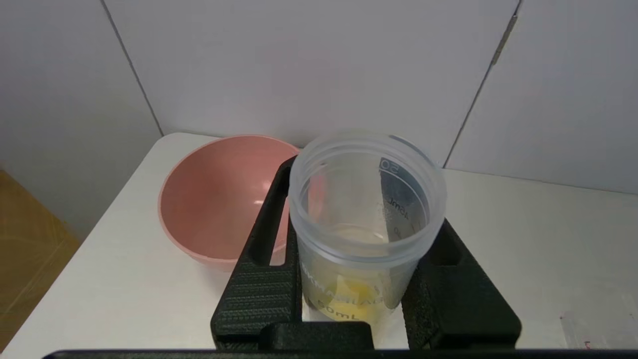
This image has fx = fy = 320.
**Where along the depth axis is point (x=93, y=172), counting from the camera?**
The depth is 0.595 m.

**Where along the depth axis is point (x=32, y=249), counting from the camera?**
The depth is 1.178 m.

**Where along the depth axis is point (x=475, y=323), counting from the camera?**
The depth is 0.065 m.

**Where along the depth axis is point (x=500, y=62), counting from the camera?**
The depth is 0.311 m.

